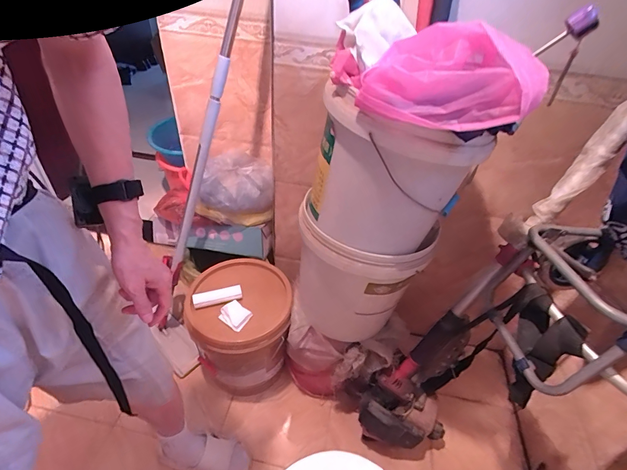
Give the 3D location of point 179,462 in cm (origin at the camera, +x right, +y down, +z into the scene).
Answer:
(-36.6, 62.2, 94.7)

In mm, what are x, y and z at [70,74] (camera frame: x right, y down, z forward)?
(-272, -180, 386)

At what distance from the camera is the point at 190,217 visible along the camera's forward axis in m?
1.07

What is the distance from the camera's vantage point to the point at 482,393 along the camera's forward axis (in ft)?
3.84

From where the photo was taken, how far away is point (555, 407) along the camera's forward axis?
36.29 inches

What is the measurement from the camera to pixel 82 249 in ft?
1.65

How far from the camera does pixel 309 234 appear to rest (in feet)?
2.38

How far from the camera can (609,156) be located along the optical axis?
0.57 meters

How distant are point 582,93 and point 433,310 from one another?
70.1cm

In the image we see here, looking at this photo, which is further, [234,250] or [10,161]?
[234,250]

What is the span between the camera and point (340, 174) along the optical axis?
611 millimetres

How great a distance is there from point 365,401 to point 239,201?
2.241ft

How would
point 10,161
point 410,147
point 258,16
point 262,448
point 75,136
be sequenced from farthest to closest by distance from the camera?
point 262,448
point 258,16
point 410,147
point 75,136
point 10,161

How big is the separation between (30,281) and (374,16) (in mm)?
627

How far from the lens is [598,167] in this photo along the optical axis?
569 mm

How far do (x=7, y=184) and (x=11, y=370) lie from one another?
244 mm

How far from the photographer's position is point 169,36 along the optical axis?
1009mm

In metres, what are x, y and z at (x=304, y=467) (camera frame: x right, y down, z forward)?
(-0.015, 0.405, 0.604)

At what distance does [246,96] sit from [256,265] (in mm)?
518

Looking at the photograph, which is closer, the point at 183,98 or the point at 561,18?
the point at 561,18

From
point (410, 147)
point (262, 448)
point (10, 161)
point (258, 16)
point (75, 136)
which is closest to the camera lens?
point (10, 161)

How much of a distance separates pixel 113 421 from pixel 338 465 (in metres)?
0.80
